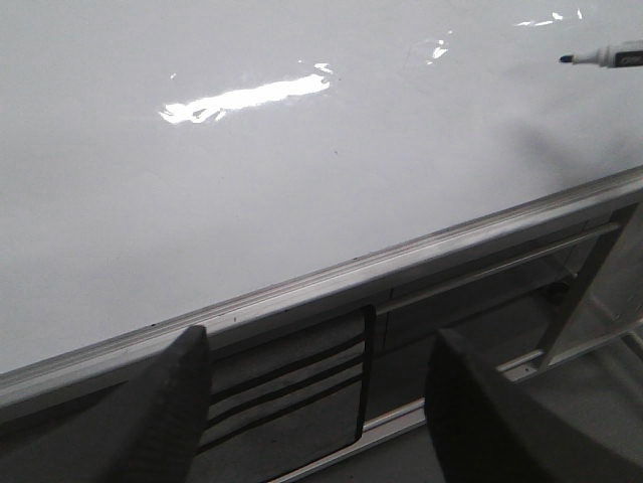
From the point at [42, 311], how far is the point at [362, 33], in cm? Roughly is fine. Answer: 25
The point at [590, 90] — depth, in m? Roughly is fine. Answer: 0.38
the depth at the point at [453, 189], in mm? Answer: 357
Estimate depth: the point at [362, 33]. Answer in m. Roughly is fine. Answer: 0.31
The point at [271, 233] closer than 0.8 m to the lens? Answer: Yes.
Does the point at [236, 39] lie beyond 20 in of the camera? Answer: No.
